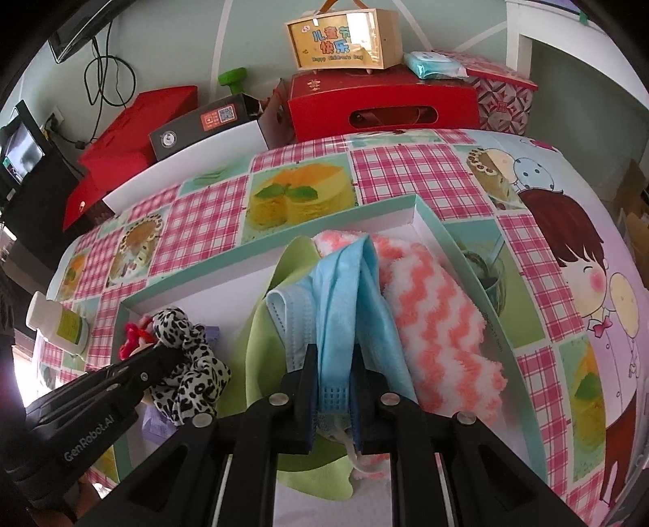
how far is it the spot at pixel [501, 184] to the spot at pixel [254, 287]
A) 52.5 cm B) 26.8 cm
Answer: B
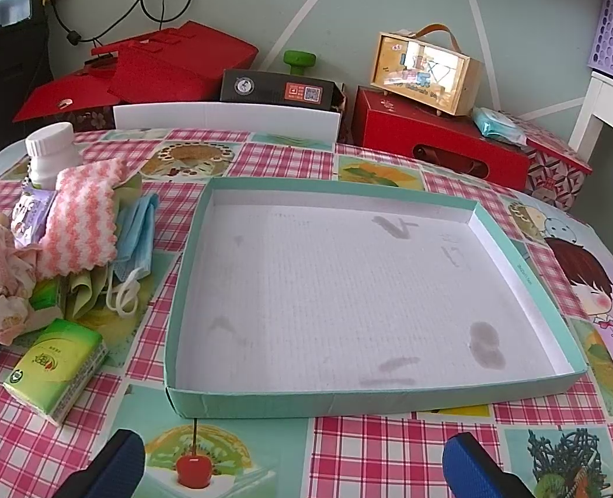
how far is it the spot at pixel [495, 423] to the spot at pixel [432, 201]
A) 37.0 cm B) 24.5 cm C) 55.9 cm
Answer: B
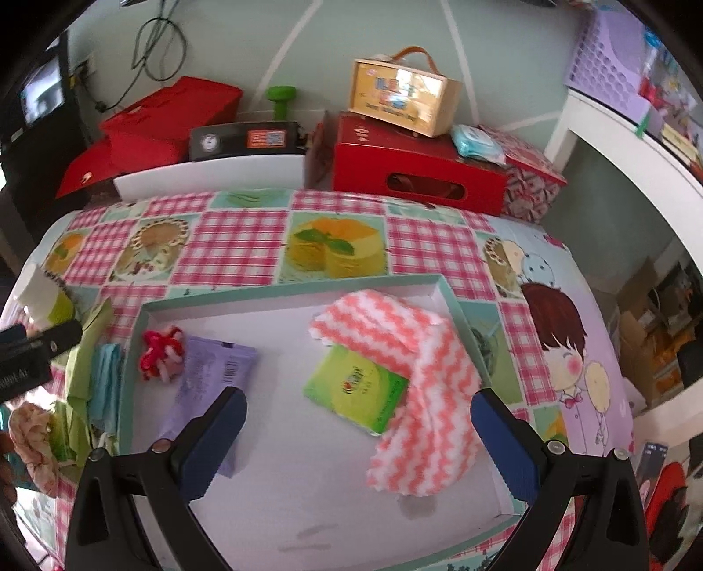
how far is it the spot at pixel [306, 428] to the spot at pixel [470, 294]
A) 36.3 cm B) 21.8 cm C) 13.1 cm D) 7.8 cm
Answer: B
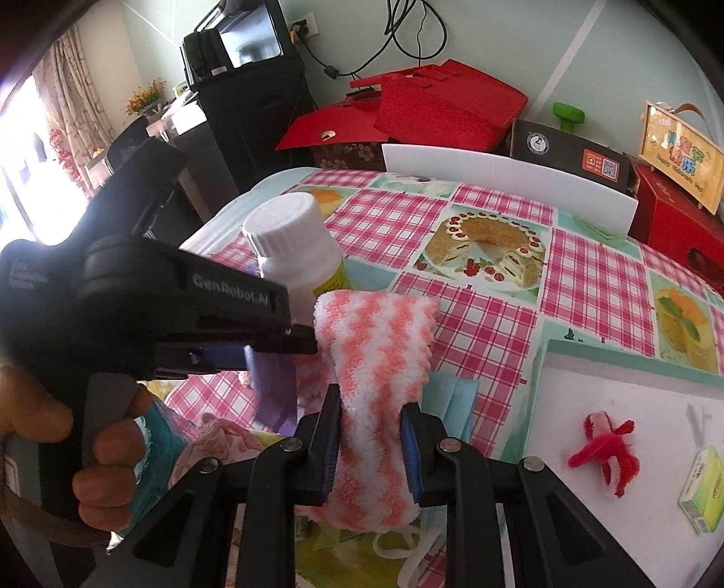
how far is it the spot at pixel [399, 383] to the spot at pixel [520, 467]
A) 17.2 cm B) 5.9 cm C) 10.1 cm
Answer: B
